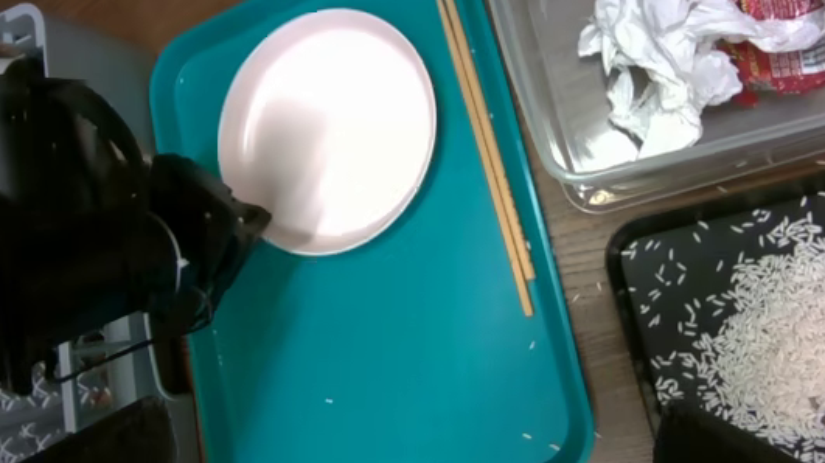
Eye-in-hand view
Input: How far should you strafe to line up with the teal tray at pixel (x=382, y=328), in centimetres?
Output: left by 2.3
Input: Work out how far the teal tray is from the camera's viewpoint. Answer in centimetres. Digits only.
Output: 37.5
